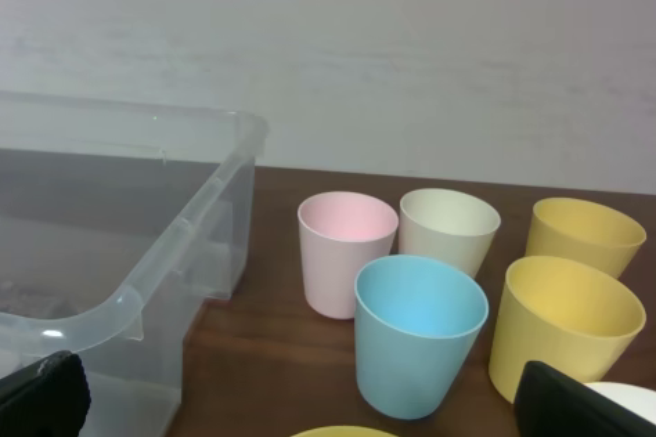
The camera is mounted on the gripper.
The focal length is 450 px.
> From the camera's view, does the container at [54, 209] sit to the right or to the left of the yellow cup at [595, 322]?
left
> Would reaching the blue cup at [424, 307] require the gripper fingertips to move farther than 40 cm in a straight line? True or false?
false
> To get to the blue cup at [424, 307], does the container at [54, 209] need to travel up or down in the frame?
down
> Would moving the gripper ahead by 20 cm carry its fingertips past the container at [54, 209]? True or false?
false
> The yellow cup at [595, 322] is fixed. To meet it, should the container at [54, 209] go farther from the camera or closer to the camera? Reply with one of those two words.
closer
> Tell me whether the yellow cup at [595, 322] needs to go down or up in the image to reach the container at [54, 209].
up
